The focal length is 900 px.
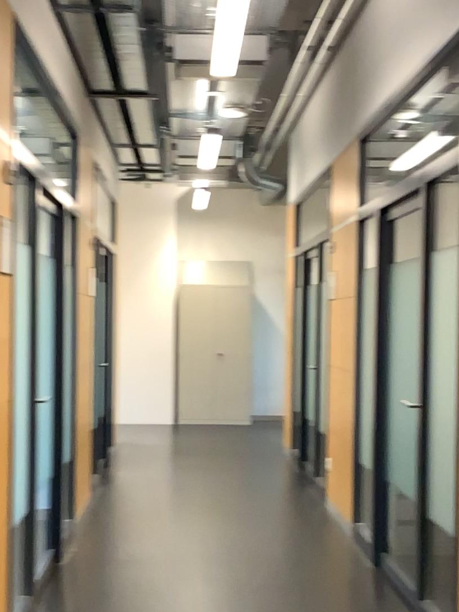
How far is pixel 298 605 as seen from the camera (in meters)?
4.41

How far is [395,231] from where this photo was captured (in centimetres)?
479

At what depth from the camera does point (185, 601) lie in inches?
174

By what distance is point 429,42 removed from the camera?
4029mm

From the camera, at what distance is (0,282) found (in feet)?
11.0

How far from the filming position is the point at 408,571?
4.51 m

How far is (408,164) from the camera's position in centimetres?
434

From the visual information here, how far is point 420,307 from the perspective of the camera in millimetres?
4365
